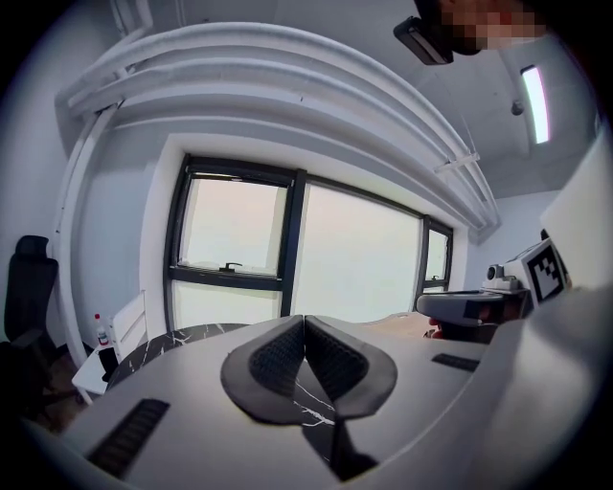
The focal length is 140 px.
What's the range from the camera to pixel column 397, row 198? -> ~1250 mm.
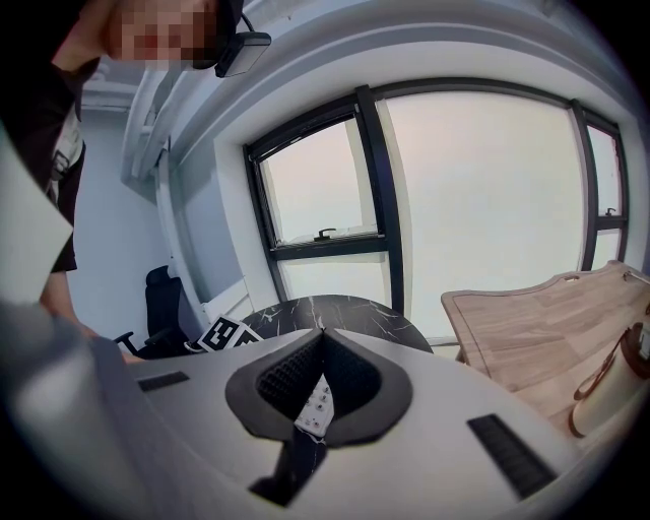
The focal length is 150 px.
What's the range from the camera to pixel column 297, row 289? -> ~1261 mm.
